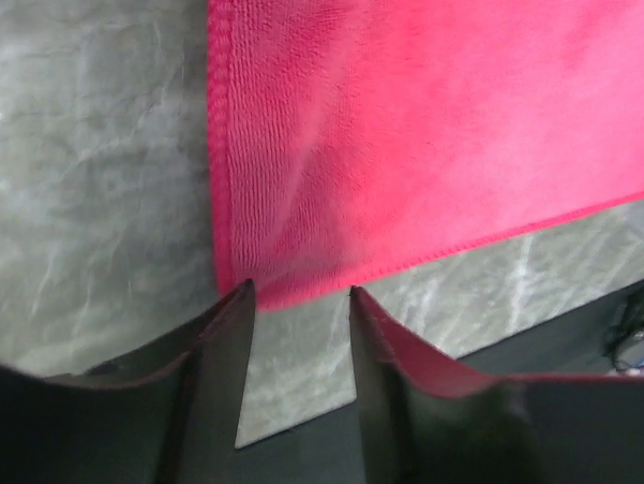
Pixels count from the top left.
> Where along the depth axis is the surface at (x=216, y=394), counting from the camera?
Measured from the camera, the surface at (x=216, y=394) is 93 millimetres away.
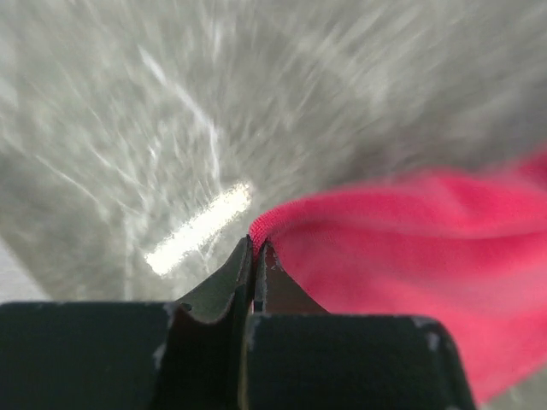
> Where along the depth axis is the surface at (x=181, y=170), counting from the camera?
Measured from the camera, the surface at (x=181, y=170) is 298 millimetres away.
